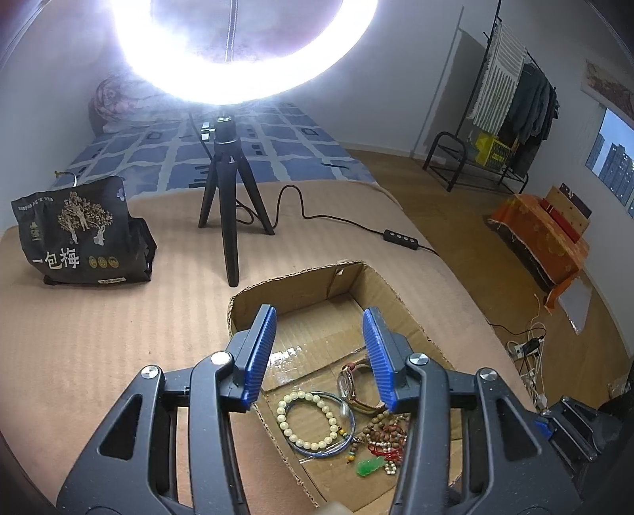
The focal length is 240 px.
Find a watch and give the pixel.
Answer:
(358, 390)

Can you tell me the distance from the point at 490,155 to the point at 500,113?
0.40 meters

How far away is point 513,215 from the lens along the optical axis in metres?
1.18

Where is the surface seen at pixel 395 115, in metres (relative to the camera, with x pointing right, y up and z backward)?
(0.604, 1.047, -1.633)

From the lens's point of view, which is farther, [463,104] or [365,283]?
[463,104]

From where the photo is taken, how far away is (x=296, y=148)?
70.7 cm

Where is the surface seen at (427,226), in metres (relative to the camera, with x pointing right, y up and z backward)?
(0.568, 0.123, -1.176)

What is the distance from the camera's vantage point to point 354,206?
497mm

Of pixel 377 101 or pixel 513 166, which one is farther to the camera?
pixel 513 166

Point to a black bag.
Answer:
(79,234)

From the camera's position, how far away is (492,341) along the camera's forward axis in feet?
1.02

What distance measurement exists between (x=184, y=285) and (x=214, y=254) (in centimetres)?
6.9

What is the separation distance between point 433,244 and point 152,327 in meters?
1.13

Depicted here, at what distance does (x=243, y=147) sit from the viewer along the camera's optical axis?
2.146 feet

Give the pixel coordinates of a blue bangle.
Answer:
(349, 426)

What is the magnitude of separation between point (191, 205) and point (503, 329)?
1127 mm

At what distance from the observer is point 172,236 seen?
336mm

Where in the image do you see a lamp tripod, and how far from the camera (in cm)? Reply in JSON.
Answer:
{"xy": [225, 197], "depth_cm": 26.3}

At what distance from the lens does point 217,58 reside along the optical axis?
16.4 cm

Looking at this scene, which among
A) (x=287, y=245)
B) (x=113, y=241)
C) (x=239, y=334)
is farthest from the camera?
(x=287, y=245)

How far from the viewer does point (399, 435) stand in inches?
7.16
